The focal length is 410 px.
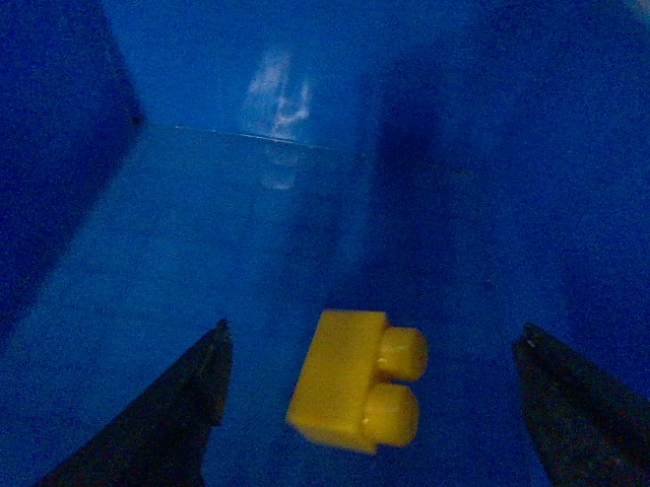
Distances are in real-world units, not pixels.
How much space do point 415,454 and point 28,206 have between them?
270mm

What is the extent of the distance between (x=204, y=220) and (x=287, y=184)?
7.0 centimetres

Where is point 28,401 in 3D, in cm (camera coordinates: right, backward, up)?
(-16.0, -21.5, -7.8)

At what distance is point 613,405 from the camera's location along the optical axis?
74 mm

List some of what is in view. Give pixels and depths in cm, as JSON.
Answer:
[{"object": "yellow block", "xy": [355, 380], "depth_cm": 18.8}]

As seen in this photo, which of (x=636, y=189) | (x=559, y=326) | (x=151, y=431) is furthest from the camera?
(x=559, y=326)

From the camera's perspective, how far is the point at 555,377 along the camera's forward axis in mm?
84

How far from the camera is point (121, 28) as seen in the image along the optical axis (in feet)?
0.97

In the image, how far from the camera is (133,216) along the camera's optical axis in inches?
11.61

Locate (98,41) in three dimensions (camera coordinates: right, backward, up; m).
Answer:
(-0.168, -0.291, 0.151)

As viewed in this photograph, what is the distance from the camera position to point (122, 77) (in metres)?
0.32

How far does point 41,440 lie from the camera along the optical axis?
0.20 metres

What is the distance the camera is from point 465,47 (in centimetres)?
29.5

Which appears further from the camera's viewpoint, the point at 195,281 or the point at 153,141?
the point at 153,141

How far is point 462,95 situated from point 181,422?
0.32 meters

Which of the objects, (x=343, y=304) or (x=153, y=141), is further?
(x=153, y=141)

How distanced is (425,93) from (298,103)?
0.323ft

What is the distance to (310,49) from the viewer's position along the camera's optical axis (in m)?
0.29
